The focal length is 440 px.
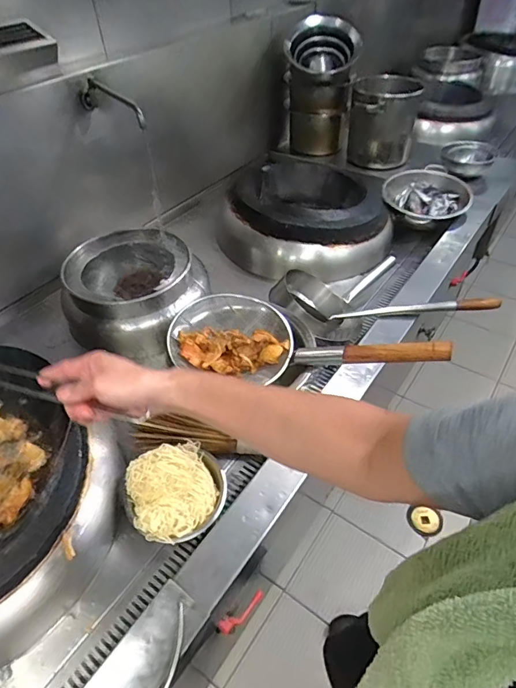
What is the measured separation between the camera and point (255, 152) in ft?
4.857

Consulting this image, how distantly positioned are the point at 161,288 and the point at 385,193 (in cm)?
71.6

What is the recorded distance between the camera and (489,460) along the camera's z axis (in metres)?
0.272

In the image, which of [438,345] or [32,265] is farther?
[32,265]

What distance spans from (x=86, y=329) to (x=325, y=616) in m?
0.986

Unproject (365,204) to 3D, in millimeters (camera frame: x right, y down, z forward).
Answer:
(275, -358, 1135)

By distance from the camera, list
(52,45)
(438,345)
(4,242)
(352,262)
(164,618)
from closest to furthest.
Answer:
(164,618) < (438,345) < (52,45) < (4,242) < (352,262)

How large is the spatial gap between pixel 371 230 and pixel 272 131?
1.903ft

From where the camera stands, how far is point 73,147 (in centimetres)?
107.1

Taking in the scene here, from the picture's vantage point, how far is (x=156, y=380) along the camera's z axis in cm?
45.7

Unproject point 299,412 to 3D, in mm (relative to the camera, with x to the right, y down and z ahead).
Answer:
(37, 62, 403)

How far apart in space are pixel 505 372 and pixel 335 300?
104.4cm

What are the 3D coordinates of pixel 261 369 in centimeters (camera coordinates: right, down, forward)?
(0.7, 4.8, 82.9)

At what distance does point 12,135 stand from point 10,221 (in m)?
0.182

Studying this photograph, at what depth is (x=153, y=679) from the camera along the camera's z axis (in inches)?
22.13

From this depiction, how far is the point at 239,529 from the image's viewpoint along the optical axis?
0.687 meters

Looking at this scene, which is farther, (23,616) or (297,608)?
(297,608)

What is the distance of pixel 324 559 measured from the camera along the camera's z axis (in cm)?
126.7

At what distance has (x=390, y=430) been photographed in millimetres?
373

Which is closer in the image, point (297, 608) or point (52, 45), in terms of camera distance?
point (52, 45)

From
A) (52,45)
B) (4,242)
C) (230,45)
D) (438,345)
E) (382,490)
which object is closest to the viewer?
(382,490)

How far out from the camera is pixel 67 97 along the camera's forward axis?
0.964m

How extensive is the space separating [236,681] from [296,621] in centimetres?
20.1
